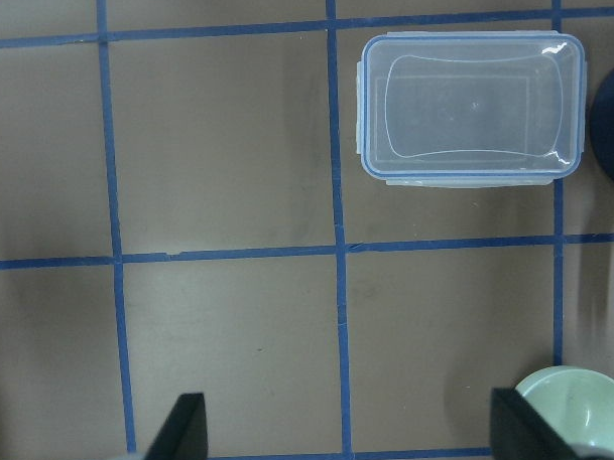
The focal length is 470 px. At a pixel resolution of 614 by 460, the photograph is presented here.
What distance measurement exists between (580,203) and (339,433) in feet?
1.208

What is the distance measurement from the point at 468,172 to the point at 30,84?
0.465 m

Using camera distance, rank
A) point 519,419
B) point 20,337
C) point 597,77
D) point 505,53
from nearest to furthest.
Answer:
point 519,419
point 505,53
point 597,77
point 20,337

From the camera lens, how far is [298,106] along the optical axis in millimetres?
504

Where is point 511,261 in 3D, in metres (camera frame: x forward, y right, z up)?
(0.513, 0.224, -0.034)

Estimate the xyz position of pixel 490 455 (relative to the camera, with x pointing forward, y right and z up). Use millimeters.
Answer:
(530, 209, -257)

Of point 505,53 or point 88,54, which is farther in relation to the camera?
point 88,54

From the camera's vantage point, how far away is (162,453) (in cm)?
11.2

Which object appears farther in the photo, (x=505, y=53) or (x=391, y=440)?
(x=391, y=440)

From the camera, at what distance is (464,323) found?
0.519m

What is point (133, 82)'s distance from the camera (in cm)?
50.5

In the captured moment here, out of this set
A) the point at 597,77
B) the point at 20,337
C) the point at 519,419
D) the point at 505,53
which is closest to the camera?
the point at 519,419

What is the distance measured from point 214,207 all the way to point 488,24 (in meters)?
0.352

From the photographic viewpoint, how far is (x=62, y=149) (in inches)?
20.14

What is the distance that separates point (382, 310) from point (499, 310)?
0.424 feet

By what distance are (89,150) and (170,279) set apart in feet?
0.543

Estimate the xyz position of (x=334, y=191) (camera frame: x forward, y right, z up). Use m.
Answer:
(0.511, 0.030, 0.042)

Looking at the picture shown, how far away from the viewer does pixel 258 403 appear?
52.9cm

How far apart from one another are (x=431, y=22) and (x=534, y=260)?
0.280 m

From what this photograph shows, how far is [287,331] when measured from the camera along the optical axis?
523 mm

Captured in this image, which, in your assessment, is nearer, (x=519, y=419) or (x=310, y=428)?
(x=519, y=419)

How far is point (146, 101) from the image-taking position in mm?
506

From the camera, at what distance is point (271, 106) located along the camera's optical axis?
505mm
